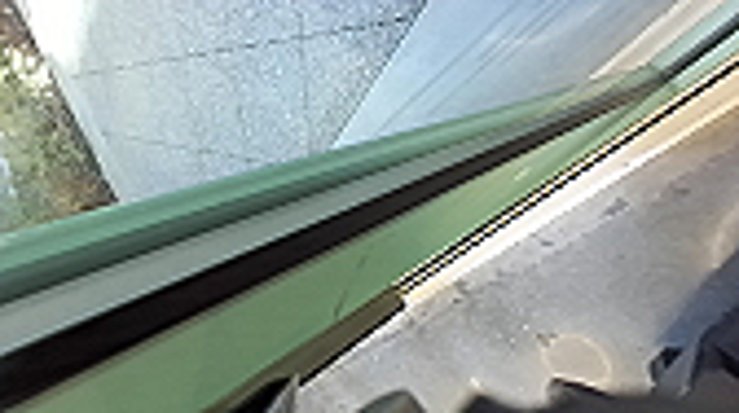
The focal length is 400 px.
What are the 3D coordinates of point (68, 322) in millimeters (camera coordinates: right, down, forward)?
(-102, 40, 135)

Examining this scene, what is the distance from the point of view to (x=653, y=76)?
0.68 metres

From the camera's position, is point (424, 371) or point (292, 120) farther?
point (424, 371)

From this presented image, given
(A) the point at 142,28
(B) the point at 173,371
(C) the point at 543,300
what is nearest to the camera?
(B) the point at 173,371

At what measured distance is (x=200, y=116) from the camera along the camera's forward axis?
5.286 feet

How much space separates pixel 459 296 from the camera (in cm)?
140.5

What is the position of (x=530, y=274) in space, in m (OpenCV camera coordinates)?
(0.484, 0.205, 1.193)

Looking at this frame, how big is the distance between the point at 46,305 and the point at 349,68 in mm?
1090

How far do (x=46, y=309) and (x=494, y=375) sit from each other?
4.899 ft

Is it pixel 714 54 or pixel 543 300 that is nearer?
pixel 714 54

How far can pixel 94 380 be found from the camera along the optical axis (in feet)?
0.47

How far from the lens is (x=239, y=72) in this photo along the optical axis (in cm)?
137.2

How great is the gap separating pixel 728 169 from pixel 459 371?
3.512 ft

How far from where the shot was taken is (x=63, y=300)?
0.14 metres

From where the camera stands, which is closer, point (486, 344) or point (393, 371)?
point (486, 344)

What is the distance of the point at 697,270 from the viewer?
2.943 feet

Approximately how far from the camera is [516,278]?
4.032 feet

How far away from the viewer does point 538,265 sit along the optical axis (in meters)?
1.17

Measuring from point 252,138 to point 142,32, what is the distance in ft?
2.04

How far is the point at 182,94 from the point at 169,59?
13.7 centimetres

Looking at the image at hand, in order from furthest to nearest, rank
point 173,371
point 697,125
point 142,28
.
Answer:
point 142,28
point 697,125
point 173,371

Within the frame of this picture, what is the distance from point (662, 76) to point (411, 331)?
4.133ft

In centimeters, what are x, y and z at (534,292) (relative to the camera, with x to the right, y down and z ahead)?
(50.1, 26.0, 120.1)
